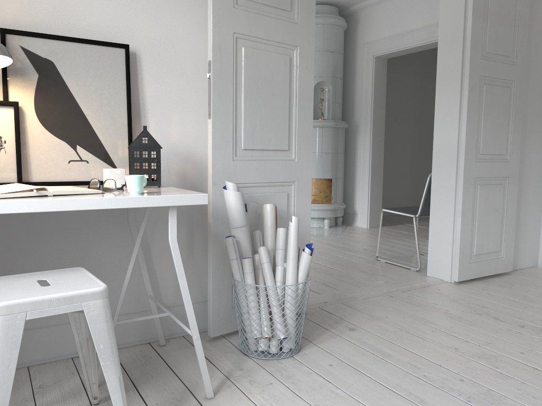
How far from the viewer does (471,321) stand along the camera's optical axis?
264 cm

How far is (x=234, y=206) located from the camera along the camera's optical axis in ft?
7.11

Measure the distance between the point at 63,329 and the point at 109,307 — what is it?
2.87ft

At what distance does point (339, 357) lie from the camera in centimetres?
214

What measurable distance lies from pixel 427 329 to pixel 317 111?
3815mm

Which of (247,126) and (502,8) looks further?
(502,8)

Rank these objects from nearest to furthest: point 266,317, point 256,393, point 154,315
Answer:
point 256,393 → point 154,315 → point 266,317

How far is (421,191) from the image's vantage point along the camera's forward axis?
759 centimetres

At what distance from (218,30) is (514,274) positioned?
300 cm

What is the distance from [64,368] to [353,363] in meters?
1.25

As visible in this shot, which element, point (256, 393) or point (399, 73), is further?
point (399, 73)

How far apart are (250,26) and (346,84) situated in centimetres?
412

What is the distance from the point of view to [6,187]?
1.52 meters

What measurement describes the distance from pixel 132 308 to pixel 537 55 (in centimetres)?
358

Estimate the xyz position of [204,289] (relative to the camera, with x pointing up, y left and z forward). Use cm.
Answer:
(-46, 34, 242)

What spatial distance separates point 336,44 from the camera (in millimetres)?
5744

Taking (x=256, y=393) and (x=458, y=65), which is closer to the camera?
(x=256, y=393)

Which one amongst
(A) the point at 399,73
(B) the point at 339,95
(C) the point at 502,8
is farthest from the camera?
(A) the point at 399,73

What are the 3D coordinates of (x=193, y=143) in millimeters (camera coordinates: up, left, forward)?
(286, 380, 2315)

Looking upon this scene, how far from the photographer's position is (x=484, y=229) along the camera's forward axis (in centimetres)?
348

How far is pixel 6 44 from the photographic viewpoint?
1.83 metres

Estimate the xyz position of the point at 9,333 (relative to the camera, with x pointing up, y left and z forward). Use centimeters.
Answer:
(-34, 67, 121)

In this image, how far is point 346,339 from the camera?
7.72 ft
